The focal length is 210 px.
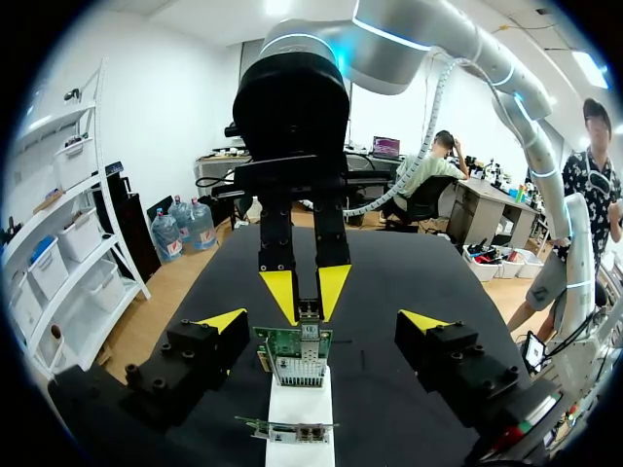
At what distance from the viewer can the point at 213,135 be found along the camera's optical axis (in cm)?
243.0

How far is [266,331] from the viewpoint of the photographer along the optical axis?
15.4 cm

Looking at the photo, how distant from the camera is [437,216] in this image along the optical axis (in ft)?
5.870

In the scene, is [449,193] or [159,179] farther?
[449,193]

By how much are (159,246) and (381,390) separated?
2023 mm

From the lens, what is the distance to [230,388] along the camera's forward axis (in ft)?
0.676

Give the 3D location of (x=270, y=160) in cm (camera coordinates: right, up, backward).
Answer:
(-3.9, 5.9, -14.5)

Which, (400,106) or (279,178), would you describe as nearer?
(279,178)

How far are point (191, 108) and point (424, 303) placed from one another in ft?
9.602

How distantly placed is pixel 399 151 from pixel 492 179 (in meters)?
1.429

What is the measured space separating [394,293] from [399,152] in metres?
2.647

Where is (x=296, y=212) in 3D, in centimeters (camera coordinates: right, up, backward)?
(-33.4, 34.0, -273.1)

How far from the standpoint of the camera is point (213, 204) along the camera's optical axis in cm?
217.0

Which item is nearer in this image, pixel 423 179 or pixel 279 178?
pixel 279 178

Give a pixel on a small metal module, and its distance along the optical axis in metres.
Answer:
(310,311), 0.147 metres

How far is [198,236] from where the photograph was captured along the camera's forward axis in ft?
5.537

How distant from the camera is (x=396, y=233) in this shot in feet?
1.993

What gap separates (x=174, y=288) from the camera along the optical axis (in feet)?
4.194
